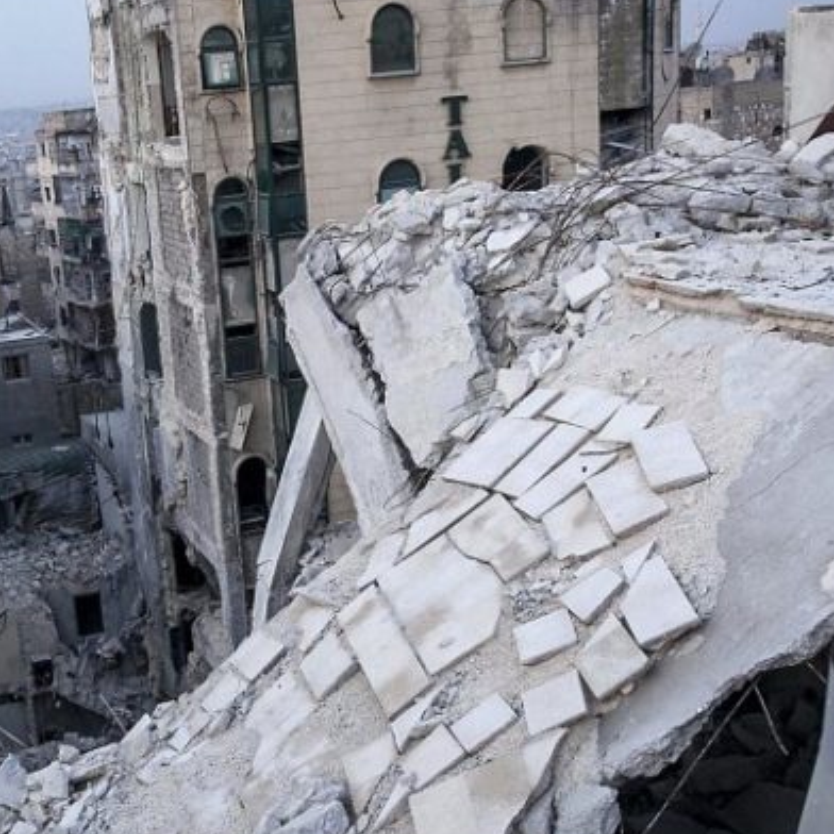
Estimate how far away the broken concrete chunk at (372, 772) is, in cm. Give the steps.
Endpoints: (346, 785), (397, 756)
Real span ≈ 27.1 cm
Apparent span = √((397 - 346)² + (785 - 756)²) = 59 px
Focal length ≈ 1240 px
Depth = focal length × real span / apparent span = 1240 × 27.1 / 59 = 569.6 cm
